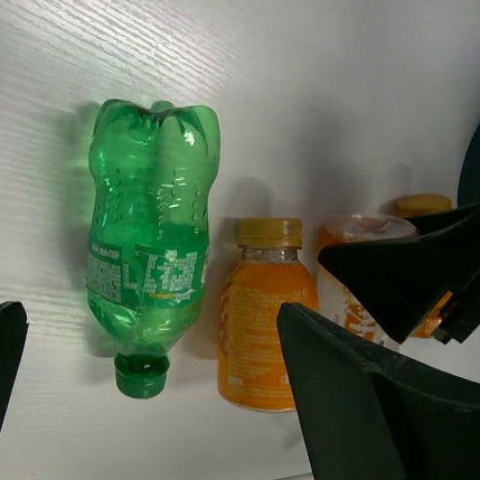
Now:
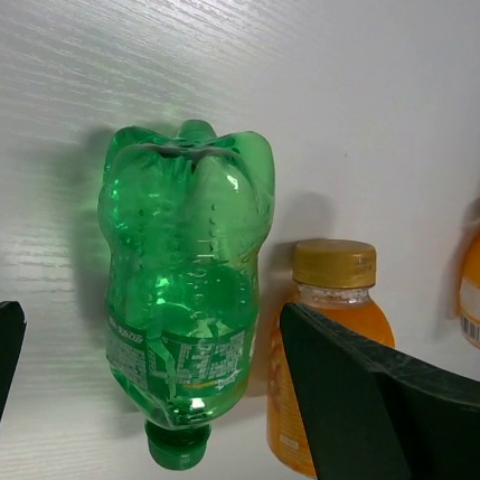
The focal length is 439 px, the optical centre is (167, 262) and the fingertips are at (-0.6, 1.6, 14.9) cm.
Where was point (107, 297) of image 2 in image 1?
[91, 229]
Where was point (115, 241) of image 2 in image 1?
[101, 178]
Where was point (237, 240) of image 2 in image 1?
[193, 180]
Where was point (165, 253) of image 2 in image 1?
[138, 187]
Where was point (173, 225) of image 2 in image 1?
[145, 167]
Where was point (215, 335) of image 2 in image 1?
[175, 251]
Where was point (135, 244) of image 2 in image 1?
[116, 180]
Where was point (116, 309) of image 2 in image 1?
[99, 234]
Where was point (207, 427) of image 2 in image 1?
[167, 359]
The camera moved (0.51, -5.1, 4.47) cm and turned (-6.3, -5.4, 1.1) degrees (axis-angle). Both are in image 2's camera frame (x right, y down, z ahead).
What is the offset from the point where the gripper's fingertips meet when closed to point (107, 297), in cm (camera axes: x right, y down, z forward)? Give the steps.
Same point in image 1: (91, 229)
Lens distortion: small
With the camera's turn undone = (91, 229) rotated by (6.3, 5.4, -1.1) degrees = (131, 182)
Disparity in y = 182 - 297 = -115 px
Pixels from centre = 182 - 262 = -80 px
Depth = (focal length · move down - pixels from centre · move ahead) / disparity = (439 · (-5.1) - (-80) · 4.47) / (-115) = (-2238.9 - (-357.6)) / (-115) = -1881.3 / (-115) = 16.4 cm
Right of the camera = (x - centre x) · depth / focal length = (107 - 167) · 16.4 / 439 = -2.2 cm
Down from the camera = (y - centre y) · depth / focal length = (297 - 262) · 16.4 / 439 = 1.3 cm
From the fingertips = (right, down, depth) - fingertips = (-2.2, 1.3, 16.4) - (-0.6, 1.6, 14.9) = (-1.6, -0.3, 1.5) cm
If I closed now, would that point be between the fingertips? maybe
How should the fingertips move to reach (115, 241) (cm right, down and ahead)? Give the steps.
Same point in image 1: (101, 178)
Lens distortion: small
With the camera's turn undone = (101, 178) rotated by (6.3, 5.4, -1.1) degrees = (140, 129)
Disparity in y = 129 - 241 = -112 px
Pixels from centre = 129 - 262 = -133 px
Depth = (focal length · move down - pixels from centre · move ahead) / disparity = (439 · (-5.1) - (-133) · 4.47) / (-112) = (-2238.9 - (-594.51)) / (-112) = -1644.39 / (-112) = 14.7 cm
Right of the camera = (x - centre x) · depth / focal length = (115 - 167) · 14.7 / 439 = -1.7 cm
Down from the camera = (y - centre y) · depth / focal length = (241 - 262) · 14.7 / 439 = -0.7 cm
From the fingertips = (right, down, depth) - fingertips = (-1.7, -0.7, 14.7) - (-0.6, 1.6, 14.9) = (-1.1, -2.3, -0.2) cm
If I closed now, would that point be between the fingertips? no
